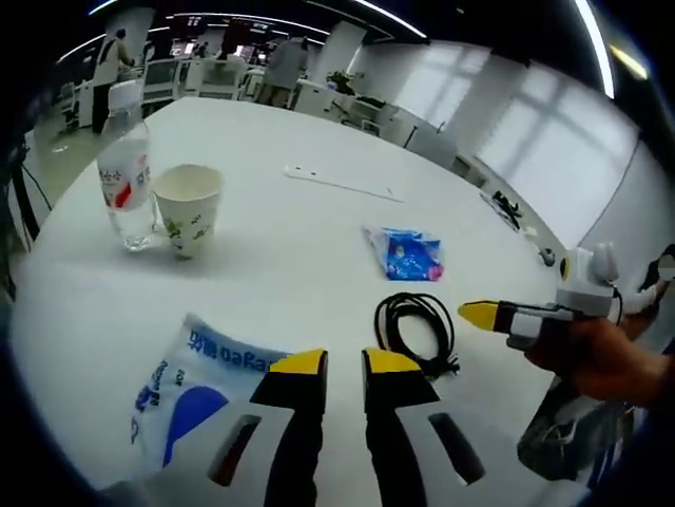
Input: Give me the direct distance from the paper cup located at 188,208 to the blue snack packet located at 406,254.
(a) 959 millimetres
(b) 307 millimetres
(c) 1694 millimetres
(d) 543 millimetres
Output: (b)
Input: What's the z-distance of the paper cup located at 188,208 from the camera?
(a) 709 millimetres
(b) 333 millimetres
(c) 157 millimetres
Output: (c)
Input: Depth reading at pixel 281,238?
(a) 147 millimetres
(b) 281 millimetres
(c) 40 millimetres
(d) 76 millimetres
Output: (b)
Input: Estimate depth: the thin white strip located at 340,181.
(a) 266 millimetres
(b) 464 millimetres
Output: (b)
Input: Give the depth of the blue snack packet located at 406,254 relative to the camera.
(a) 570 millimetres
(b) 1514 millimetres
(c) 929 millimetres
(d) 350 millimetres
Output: (d)
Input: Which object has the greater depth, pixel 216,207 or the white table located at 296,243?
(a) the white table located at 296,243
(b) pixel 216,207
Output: (a)
